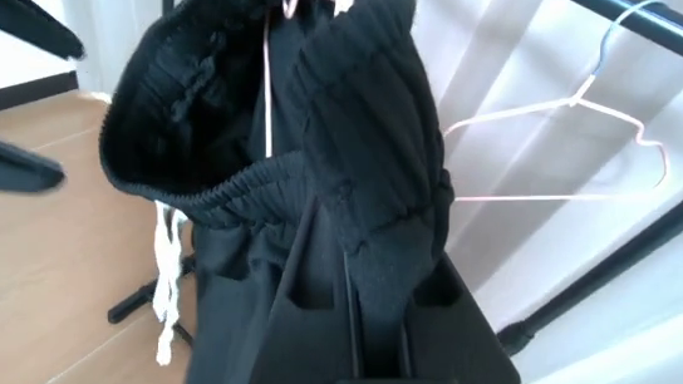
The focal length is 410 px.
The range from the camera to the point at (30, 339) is 1052 millimetres.
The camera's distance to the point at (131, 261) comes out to 1311 millimetres.
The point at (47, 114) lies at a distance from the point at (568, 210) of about 1930 millimetres.
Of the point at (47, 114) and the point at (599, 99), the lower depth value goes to the point at (599, 99).
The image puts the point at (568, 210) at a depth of 732 millimetres.
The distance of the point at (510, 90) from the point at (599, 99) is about 131 millimetres.
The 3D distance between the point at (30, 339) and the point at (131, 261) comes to 346 millimetres.
